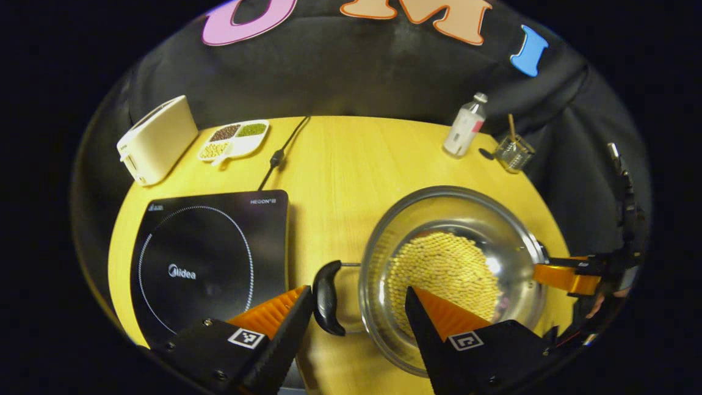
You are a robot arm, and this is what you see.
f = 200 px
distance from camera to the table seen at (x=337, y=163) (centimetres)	35.0
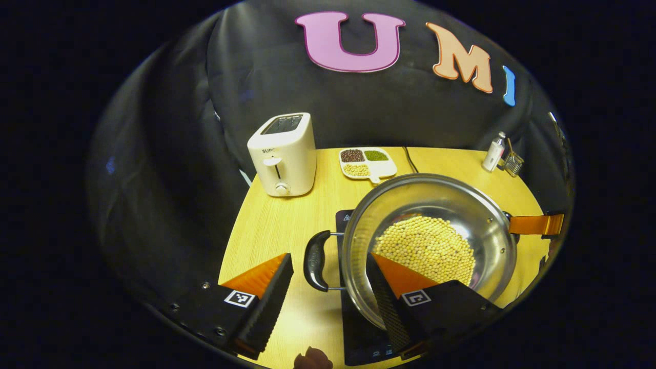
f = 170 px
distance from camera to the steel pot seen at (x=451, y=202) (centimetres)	22.4
